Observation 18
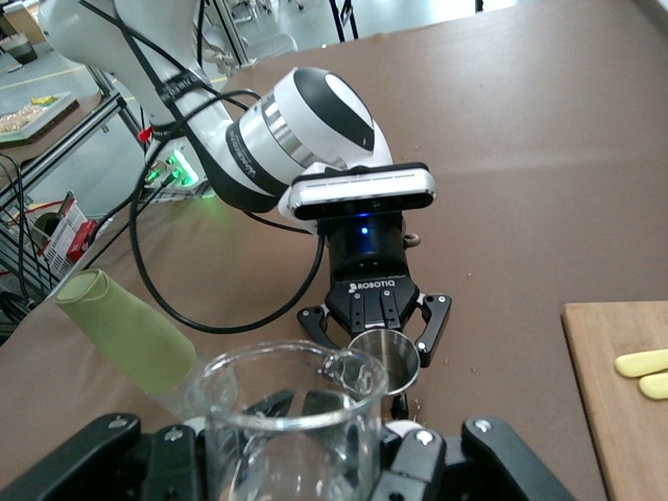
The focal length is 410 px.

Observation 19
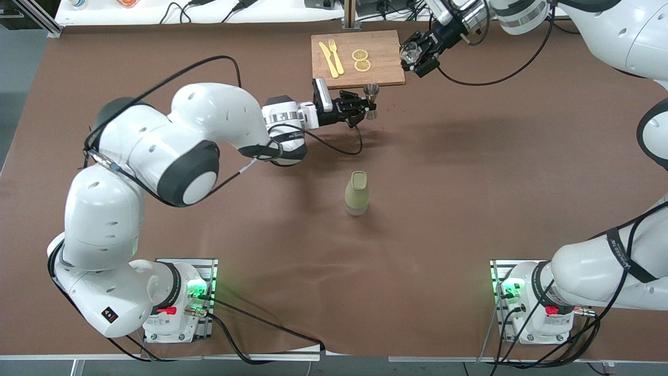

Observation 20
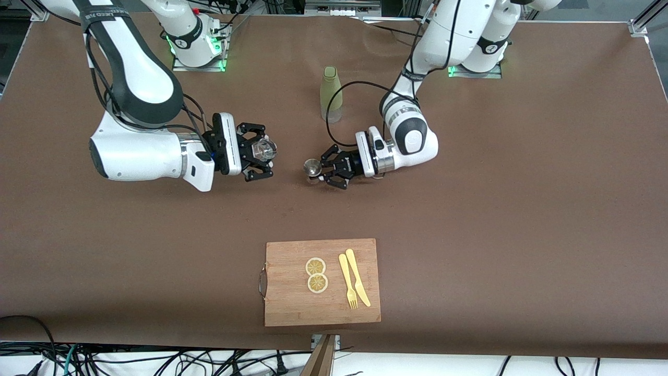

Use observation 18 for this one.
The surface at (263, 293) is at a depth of 63 cm.
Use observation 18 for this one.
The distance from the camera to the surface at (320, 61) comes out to 125 cm.
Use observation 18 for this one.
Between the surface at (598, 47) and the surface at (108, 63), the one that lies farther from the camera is the surface at (598, 47).
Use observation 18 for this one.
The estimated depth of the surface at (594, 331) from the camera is 43 cm.
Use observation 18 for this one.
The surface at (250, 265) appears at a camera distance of 68 cm.
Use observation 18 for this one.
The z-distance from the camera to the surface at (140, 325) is 40 cm.
